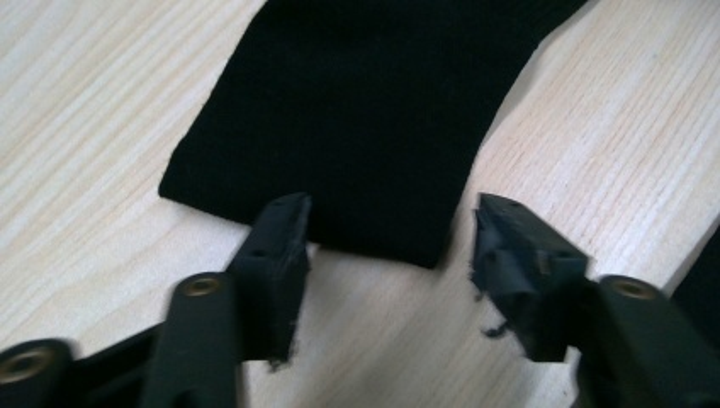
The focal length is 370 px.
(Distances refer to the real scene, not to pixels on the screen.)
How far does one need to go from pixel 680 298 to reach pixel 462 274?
5.3 centimetres

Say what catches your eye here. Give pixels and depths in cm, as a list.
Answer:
- sock (357, 111): 11.0 cm

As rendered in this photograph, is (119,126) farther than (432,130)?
Yes

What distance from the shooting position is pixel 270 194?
10.3cm

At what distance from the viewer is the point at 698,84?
124mm

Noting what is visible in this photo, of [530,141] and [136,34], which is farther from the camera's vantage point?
[136,34]

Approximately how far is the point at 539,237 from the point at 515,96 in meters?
0.072

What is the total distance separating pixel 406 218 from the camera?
0.108 m

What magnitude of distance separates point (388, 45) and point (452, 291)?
81 mm

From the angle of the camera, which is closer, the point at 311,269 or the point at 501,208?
the point at 501,208

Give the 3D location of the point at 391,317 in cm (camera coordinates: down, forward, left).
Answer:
(3.3, 10.7, -0.9)

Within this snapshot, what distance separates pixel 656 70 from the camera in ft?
0.414

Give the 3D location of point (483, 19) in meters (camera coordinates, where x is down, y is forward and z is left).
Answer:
(-0.067, 0.133, -0.045)

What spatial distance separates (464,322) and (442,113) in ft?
0.220

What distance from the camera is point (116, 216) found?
122mm

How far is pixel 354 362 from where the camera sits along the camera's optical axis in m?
0.104

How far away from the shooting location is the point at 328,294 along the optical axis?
0.110 meters

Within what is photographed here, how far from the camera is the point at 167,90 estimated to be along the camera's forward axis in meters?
0.136
